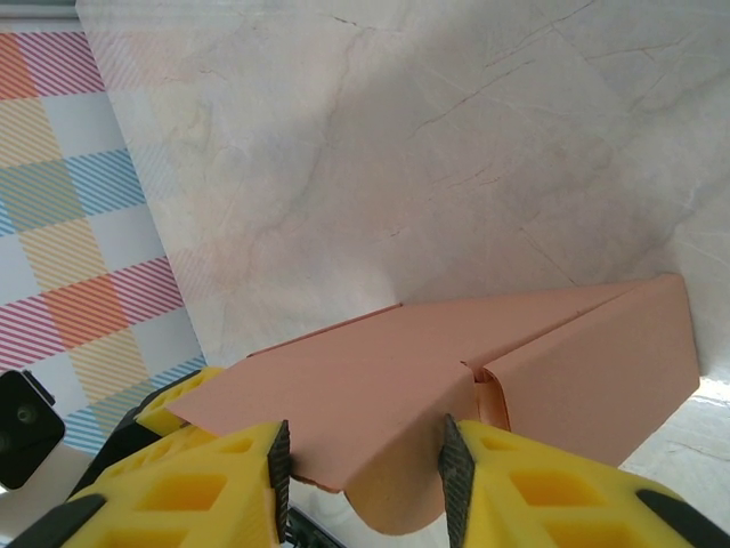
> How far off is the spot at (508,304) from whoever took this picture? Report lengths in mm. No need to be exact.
The camera is 181 mm from the spot at (508,304).
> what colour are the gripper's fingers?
yellow with black tips
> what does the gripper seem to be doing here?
folding or closing a cardboard box
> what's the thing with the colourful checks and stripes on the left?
a checked cloth or table covering
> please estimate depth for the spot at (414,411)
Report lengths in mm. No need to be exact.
Looks like 96 mm.
